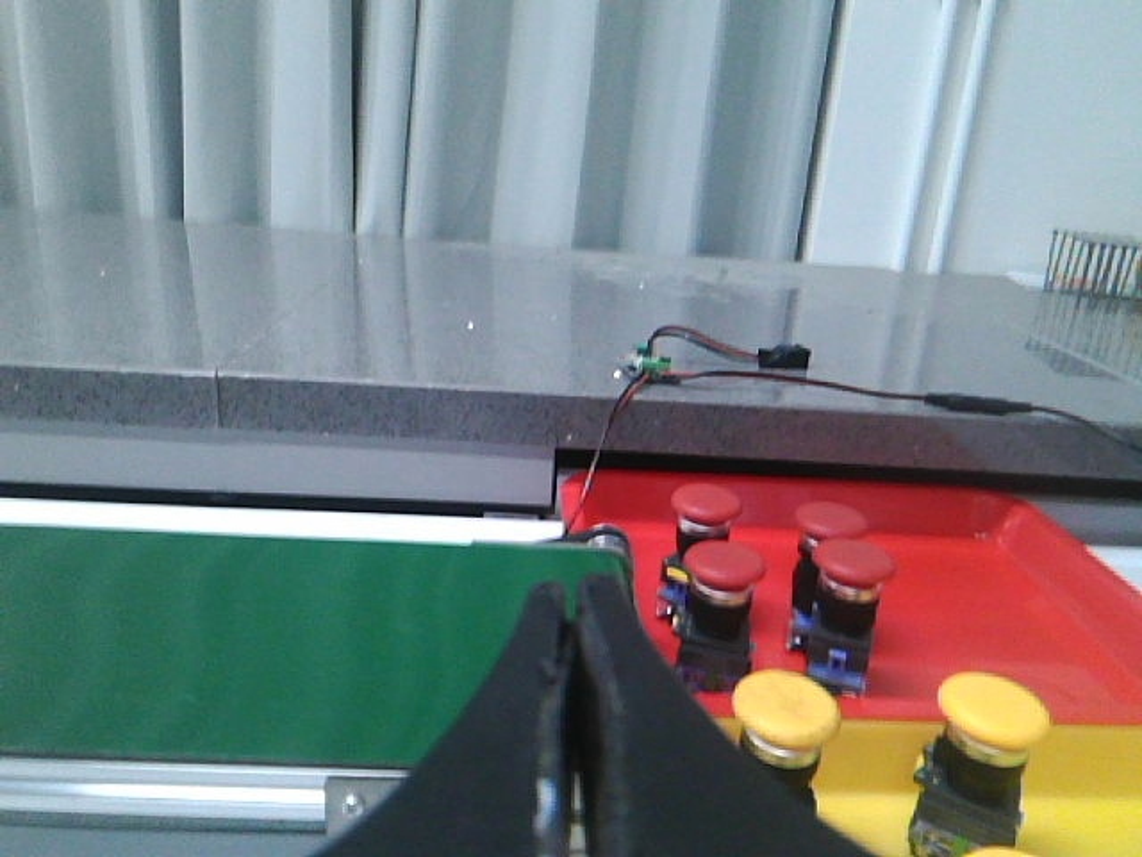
Which is nearer to bumping into the bottom border of the picture: the yellow button at column 782, row 706 or the red button at column 727, row 566?
=> The yellow button.
Which way should the gripper drift, left or right, to bump into the yellow button at column 782, row 706?
=> Right.
Which of the yellow button at column 782, row 706 or the red button at column 727, row 566 has the larger y coordinate if y increases downward in the image?
=> The yellow button.
